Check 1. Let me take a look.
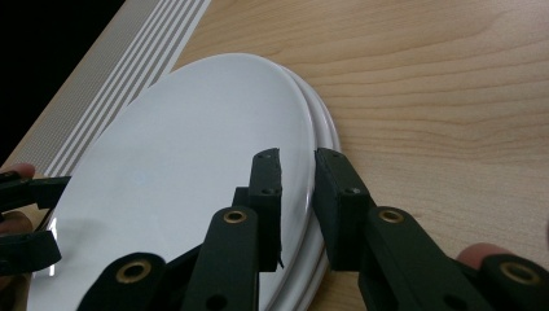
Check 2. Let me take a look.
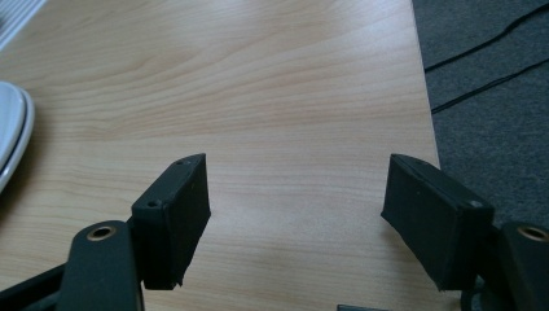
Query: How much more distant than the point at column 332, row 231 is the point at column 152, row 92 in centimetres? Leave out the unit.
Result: 9.2
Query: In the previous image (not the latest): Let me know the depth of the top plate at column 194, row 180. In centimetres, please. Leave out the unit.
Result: 19.0
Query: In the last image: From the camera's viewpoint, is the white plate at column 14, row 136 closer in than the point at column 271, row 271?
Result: No
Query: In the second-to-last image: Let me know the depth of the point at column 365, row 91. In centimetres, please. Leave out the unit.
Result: 15.8
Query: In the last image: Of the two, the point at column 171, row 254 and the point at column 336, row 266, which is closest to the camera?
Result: point at column 171, row 254
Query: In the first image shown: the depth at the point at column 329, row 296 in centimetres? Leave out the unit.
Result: 11.3
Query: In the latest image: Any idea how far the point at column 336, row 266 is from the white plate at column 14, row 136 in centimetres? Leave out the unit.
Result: 22.7
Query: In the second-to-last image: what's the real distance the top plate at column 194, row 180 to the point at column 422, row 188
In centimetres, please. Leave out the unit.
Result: 13.6
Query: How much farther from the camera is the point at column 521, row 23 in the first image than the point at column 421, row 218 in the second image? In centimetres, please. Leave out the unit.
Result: 5.5
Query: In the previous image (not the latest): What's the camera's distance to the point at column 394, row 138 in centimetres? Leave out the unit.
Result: 13.6
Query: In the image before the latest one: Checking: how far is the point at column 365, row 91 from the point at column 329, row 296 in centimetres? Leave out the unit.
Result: 10.7
